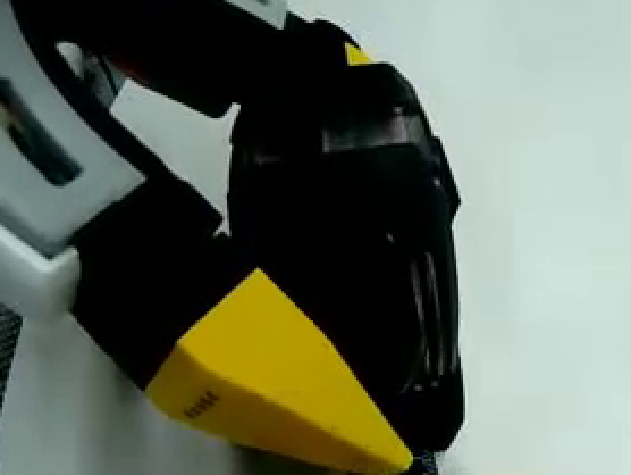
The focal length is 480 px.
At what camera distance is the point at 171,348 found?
70mm

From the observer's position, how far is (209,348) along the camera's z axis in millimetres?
71

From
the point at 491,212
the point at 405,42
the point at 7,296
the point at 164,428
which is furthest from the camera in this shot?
the point at 405,42

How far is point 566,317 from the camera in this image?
14.0 centimetres

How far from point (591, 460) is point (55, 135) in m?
0.15

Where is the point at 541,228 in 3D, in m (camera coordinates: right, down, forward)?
(0.083, -0.004, 0.164)

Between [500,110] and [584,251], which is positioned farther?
[500,110]

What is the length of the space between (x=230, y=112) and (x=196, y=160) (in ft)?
0.12

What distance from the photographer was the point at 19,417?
159mm

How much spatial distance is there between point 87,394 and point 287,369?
123mm

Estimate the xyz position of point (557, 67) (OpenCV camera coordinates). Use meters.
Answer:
(0.129, -0.096, 0.229)

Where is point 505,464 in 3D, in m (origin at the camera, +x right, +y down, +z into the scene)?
(0.051, 0.064, 0.116)

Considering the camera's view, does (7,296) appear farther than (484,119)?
No

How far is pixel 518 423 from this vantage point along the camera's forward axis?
0.402ft

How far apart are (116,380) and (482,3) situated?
1.015 feet

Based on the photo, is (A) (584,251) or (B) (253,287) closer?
(B) (253,287)

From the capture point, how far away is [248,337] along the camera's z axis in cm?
7.5

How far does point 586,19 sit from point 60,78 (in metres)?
0.31

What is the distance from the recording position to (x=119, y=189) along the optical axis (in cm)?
7.6

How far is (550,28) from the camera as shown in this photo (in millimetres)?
258

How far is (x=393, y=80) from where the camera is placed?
97 millimetres

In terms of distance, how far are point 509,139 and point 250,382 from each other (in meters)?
0.17

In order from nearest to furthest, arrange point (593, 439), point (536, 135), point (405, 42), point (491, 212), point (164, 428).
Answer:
point (593, 439), point (164, 428), point (491, 212), point (536, 135), point (405, 42)
